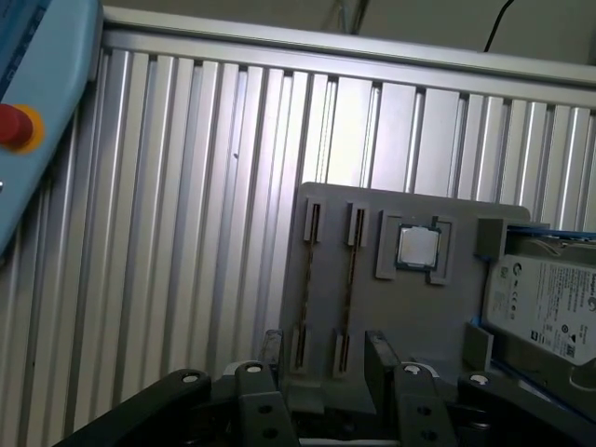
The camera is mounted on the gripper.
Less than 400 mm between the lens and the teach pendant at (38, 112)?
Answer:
Yep.
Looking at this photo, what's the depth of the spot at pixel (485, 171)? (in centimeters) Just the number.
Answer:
32.5
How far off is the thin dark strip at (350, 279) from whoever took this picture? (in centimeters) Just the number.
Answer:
31.7
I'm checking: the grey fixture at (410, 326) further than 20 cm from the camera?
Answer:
Yep.
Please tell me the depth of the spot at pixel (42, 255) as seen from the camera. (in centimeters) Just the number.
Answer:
32.1
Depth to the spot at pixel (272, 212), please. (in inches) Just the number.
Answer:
12.7
